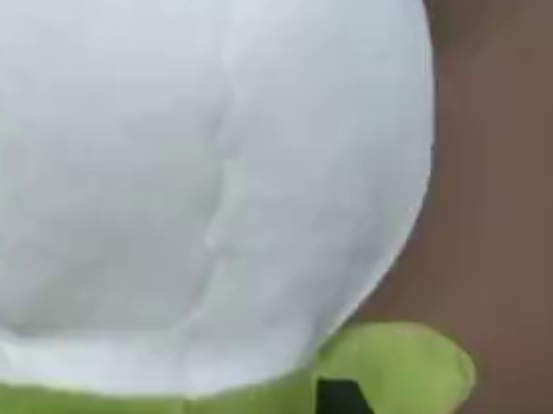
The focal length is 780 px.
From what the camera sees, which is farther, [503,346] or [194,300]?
[503,346]

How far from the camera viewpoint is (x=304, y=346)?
0.509 ft

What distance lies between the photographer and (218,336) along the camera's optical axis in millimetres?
144

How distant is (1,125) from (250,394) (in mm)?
68

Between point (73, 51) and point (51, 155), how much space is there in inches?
0.68

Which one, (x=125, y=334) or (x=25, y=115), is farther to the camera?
(x=125, y=334)

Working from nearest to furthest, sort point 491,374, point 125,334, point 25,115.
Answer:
point 25,115
point 125,334
point 491,374

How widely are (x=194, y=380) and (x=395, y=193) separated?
5.0 centimetres

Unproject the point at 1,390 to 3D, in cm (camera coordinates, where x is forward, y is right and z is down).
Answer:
(14.1, -5.1, 3.4)

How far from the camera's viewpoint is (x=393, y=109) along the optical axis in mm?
144

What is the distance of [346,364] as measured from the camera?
0.163 m

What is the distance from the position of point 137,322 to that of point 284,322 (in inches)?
1.08

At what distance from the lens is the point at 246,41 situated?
12.4 cm

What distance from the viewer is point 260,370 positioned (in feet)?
0.491

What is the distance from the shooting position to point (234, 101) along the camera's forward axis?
12.5 cm

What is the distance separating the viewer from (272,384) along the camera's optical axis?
0.499 ft

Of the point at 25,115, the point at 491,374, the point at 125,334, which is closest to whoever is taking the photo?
the point at 25,115

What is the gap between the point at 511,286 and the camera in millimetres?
269

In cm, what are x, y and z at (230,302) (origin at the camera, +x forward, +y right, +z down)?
(14.2, -0.9, 1.7)

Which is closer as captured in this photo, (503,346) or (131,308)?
(131,308)

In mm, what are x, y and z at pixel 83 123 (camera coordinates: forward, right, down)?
(120, -30, -13)

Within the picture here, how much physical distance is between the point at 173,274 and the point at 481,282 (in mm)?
153

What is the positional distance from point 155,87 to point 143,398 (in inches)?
2.28
